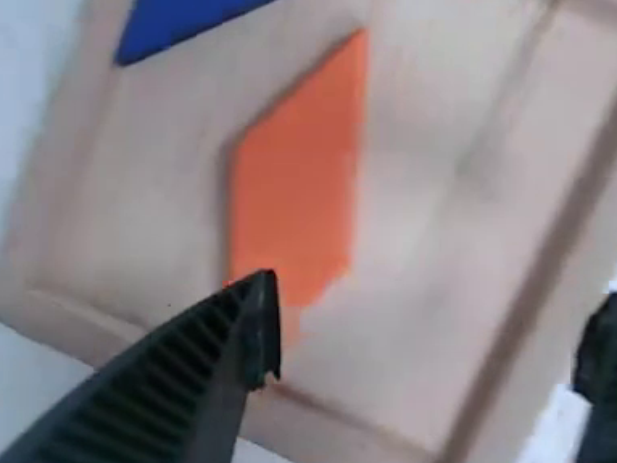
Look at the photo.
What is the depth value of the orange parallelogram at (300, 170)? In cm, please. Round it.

About 16 centimeters.

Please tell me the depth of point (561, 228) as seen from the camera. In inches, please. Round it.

Roughly 6 inches.

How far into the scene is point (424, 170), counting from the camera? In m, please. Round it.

Around 0.16 meters.

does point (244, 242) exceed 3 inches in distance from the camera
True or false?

true

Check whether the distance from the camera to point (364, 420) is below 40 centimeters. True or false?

true

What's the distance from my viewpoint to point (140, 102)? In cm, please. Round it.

17 centimeters or so.

